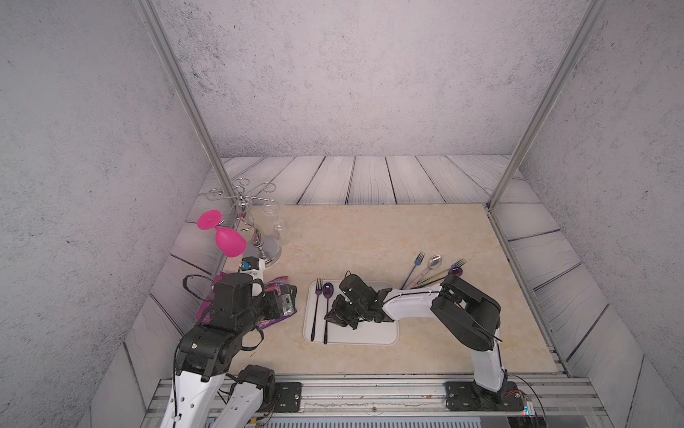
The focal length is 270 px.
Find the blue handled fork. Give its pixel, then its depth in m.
(418, 260), 1.047 m
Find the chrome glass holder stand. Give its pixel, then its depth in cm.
(260, 227), 99.5 cm
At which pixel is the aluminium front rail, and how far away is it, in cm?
(558, 402), 74.0 cm
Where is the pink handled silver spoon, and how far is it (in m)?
(434, 262), 1.017 m
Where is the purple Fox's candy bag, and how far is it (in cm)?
(273, 284), 95.5 cm
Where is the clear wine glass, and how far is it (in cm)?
(282, 233), 95.9 cm
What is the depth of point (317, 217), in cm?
119.7
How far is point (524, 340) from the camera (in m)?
0.85
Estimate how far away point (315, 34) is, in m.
0.78
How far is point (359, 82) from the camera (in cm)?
87.5
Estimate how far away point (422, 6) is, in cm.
72.8
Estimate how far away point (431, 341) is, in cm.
85.1
